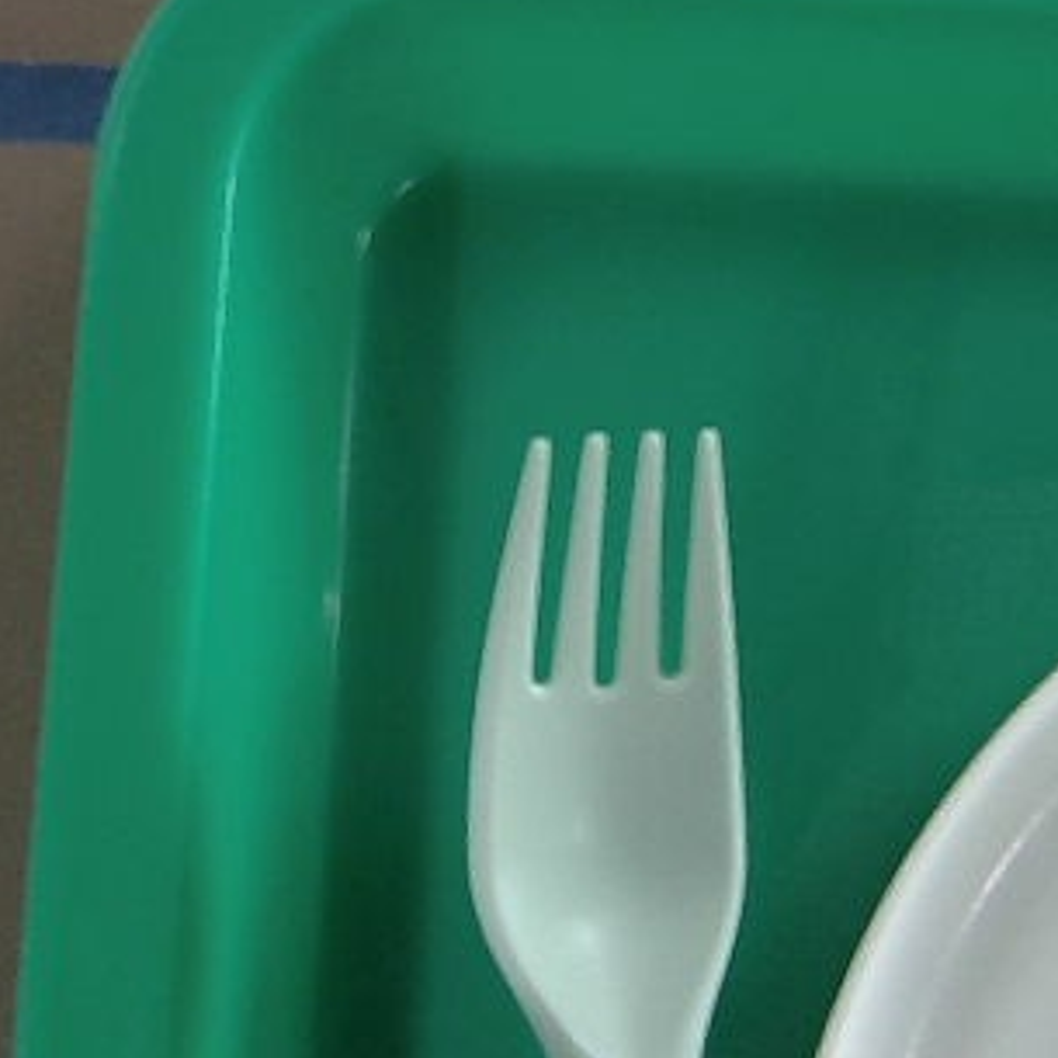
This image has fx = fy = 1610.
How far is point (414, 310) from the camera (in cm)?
18.4
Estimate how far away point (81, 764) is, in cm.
15.0
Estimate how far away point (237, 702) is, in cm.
16.1
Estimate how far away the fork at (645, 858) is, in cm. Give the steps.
True size ≈ 2.4 cm
Endpoints: (470, 858), (744, 858)
Size in the image = 744 − 470 = 274 px
Depth = focal length × true size / size in the image = 1610 × 2.4 / 274 = 14.1 cm
